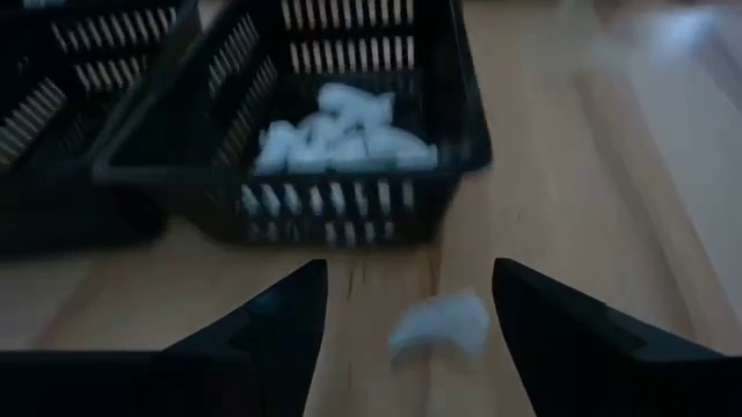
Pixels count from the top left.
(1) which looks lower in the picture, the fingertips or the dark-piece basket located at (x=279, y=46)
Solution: In the picture, the fingertips appear lower than the dark-piece basket located at (x=279, y=46).
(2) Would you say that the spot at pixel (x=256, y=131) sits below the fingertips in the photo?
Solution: No.
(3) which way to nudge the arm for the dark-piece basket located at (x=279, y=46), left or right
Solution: That's left.
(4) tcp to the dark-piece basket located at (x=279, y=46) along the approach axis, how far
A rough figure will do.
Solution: 15 cm forward.
